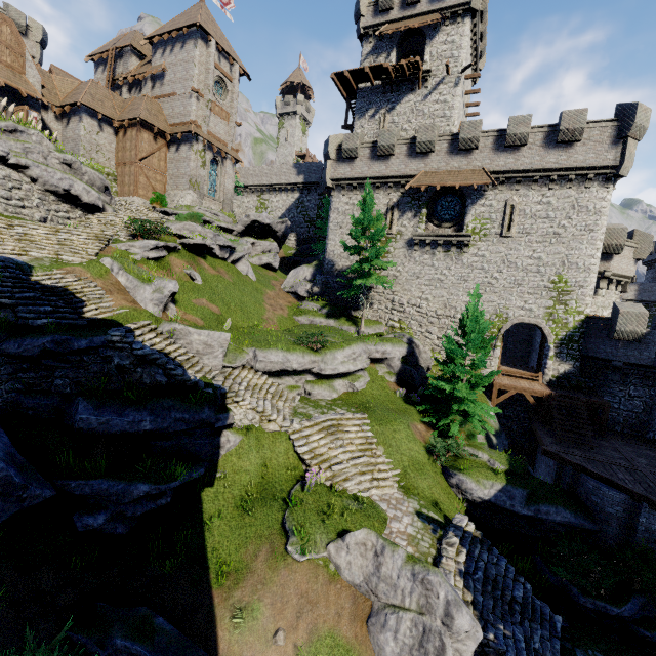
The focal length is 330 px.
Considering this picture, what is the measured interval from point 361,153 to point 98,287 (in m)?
21.7

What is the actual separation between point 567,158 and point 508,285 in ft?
28.4

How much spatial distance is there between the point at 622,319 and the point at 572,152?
11079mm

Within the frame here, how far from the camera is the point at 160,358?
12.2 m

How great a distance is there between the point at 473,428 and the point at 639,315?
12510 mm

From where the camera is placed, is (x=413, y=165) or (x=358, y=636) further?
(x=413, y=165)

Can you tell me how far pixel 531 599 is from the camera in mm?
10961

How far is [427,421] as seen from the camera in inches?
677

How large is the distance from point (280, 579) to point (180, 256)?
59.2 feet

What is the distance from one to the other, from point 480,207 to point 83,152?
107ft

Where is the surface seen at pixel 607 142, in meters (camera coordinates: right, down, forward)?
(17.38, -11.51, 20.41)

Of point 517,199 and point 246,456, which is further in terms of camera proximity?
point 517,199

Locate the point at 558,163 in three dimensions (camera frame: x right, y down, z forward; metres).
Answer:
(15.07, -10.78, 21.48)

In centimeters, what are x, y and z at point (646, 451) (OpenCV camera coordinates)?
(1715, 665, 1767)

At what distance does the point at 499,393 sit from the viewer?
23062 mm

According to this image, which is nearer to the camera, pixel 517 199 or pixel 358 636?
pixel 358 636

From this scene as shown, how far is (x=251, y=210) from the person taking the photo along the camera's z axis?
47750 millimetres

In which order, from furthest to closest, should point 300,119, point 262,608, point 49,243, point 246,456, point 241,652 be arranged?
point 300,119 → point 49,243 → point 246,456 → point 262,608 → point 241,652

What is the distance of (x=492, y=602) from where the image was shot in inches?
383

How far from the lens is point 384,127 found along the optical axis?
31.5 meters

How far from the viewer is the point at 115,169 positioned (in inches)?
1185

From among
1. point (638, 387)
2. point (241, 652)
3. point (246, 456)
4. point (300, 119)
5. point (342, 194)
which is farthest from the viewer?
point (300, 119)

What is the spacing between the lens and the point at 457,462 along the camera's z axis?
15531mm
